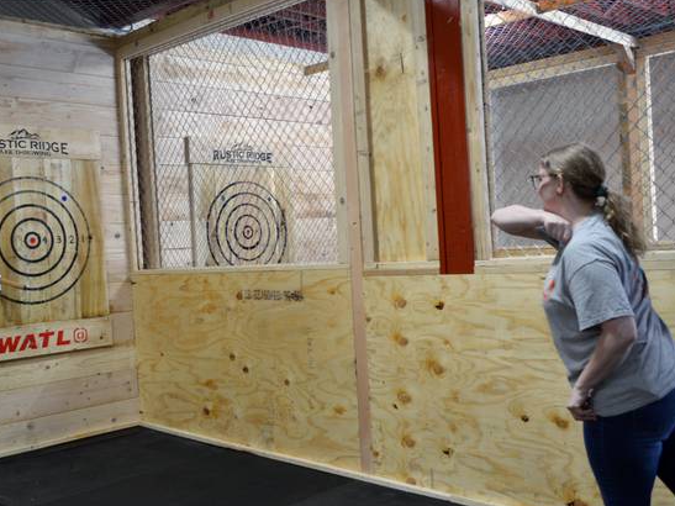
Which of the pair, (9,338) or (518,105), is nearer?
(9,338)

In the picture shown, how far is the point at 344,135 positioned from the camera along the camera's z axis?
336 centimetres

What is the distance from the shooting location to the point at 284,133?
519cm

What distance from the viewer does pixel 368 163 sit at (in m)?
3.30

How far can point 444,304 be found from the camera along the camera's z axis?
9.88 ft

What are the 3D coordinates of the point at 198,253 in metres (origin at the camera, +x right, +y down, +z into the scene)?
(-0.83, 0.00, 4.66)

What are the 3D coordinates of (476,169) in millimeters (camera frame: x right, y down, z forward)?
(516, -309, 2948)

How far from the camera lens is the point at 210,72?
4.83 meters

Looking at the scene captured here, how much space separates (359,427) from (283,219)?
200 centimetres

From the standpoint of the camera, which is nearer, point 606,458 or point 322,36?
point 606,458

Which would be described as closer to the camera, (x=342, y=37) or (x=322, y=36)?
(x=342, y=37)

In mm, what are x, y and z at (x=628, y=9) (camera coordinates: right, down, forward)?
(1725, -1445, 4750)

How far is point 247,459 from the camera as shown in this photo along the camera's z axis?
3.76 m

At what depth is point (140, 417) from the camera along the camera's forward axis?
15.0ft

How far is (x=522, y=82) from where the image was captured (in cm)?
548

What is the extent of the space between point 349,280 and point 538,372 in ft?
3.06

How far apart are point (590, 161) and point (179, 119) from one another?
3.29 metres

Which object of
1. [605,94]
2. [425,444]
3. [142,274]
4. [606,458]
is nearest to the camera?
[606,458]

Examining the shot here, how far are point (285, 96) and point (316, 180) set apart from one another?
0.59 metres

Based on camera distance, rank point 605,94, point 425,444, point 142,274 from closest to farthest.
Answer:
1. point 425,444
2. point 142,274
3. point 605,94

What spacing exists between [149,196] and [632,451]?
345 centimetres

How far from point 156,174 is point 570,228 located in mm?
3155

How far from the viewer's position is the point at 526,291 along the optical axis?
9.10 feet
